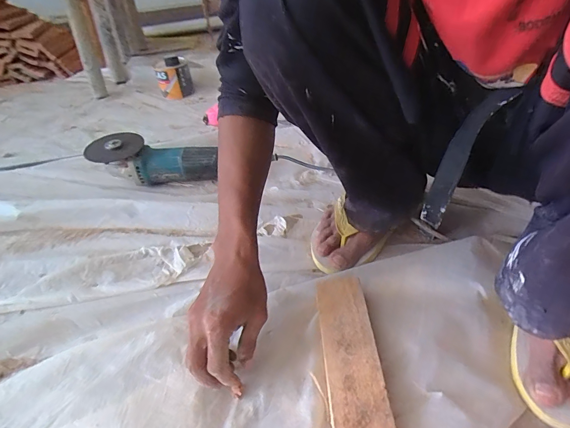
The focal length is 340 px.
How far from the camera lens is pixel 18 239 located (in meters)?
0.57

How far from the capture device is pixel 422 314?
0.39 m

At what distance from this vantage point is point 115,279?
48.1 cm

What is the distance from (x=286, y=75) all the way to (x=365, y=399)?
28.7 centimetres

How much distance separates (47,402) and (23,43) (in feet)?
4.56

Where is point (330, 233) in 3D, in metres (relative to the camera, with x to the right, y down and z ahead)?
(0.065, 0.028, 0.484)

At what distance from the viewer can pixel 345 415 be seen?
30.2cm

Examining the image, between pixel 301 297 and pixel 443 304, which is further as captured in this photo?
pixel 301 297

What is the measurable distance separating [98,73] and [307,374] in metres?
1.10

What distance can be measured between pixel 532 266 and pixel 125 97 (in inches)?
42.66

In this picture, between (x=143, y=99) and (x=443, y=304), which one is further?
(x=143, y=99)

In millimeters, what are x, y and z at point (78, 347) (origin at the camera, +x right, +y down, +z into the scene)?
(-231, 150, 380)

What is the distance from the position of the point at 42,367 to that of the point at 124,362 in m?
0.09

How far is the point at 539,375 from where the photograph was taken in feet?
1.05

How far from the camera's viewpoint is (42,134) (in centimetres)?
89.1

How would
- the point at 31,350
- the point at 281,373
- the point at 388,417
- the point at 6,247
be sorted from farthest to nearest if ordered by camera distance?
the point at 6,247 > the point at 31,350 > the point at 281,373 > the point at 388,417

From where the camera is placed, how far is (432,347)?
0.35 m

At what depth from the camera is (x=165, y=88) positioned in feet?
3.14

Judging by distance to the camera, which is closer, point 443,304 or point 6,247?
point 443,304

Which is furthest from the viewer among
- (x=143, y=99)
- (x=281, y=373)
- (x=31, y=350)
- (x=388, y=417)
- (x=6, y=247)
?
(x=143, y=99)

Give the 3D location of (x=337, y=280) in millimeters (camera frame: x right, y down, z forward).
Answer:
(64, 82, 417)

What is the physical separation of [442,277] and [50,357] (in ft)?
1.54

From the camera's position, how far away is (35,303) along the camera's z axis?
459 millimetres
